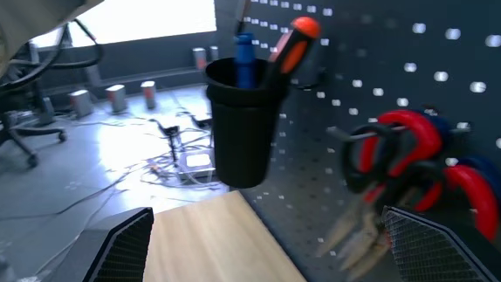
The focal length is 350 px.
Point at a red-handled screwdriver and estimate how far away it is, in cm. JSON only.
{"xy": [292, 46], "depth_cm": 27.8}
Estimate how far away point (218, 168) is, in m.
0.366
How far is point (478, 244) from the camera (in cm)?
7.3
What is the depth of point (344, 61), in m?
0.268
